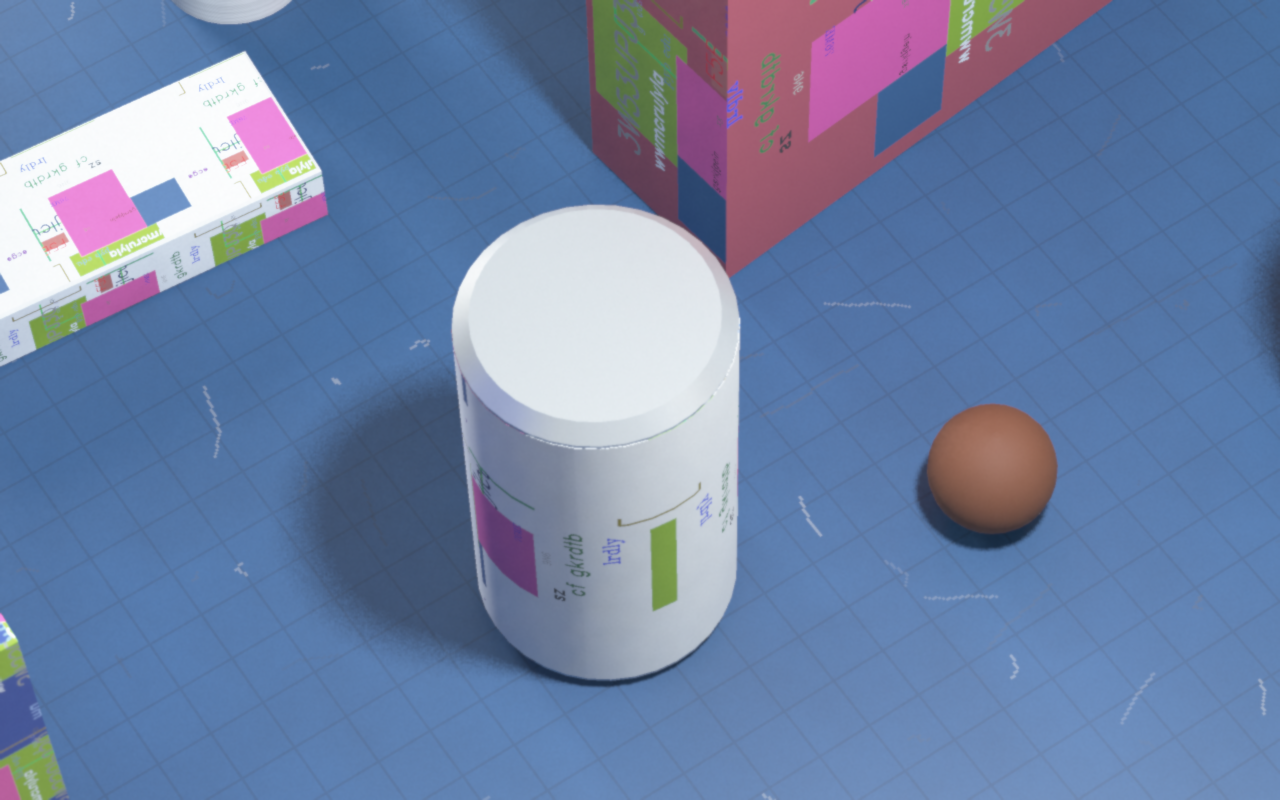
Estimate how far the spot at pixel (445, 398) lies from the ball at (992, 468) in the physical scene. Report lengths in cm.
around 14.9cm
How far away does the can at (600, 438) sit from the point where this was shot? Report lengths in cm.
around 86.4cm
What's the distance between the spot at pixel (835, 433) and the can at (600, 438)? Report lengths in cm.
around 15.1cm
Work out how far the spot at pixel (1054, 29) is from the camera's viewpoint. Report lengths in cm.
around 106.1cm
